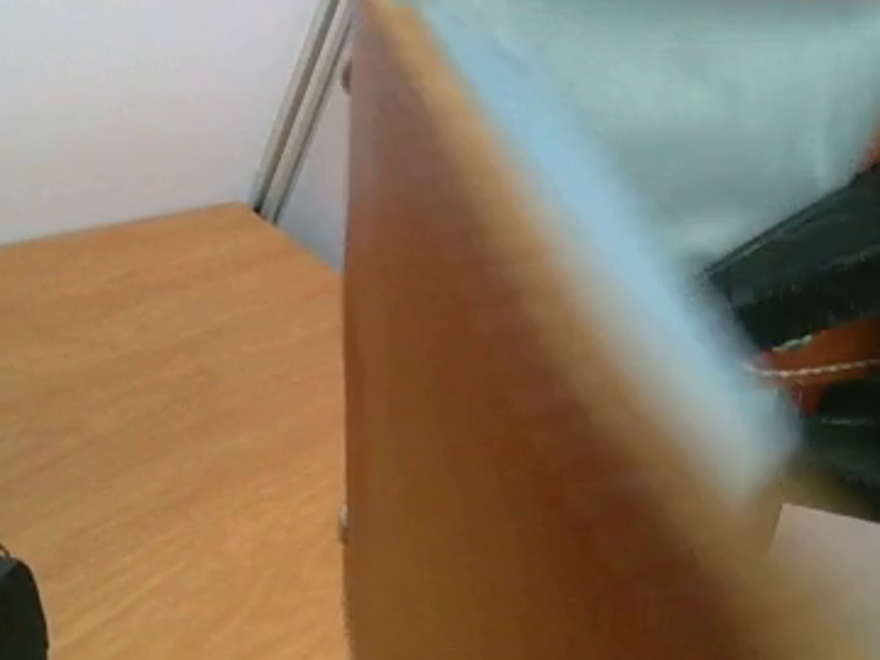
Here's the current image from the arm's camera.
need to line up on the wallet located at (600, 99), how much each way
1.2 centimeters to the right and 4.3 centimeters up

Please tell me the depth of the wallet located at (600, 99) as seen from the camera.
10.7 centimeters

